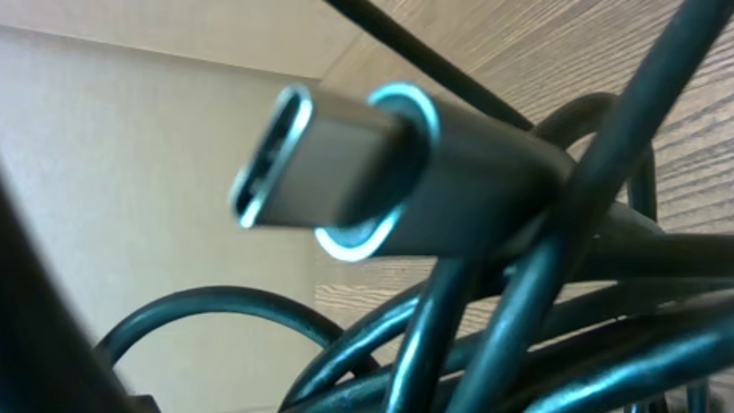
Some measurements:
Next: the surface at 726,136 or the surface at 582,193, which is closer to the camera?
The closer one is the surface at 582,193.
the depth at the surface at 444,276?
Estimated at 74 mm.
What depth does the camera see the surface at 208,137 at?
Roughly 946 mm from the viewpoint.
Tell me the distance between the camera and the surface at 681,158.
Maybe 275 mm.
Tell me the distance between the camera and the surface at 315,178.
I'd estimate 57 mm.
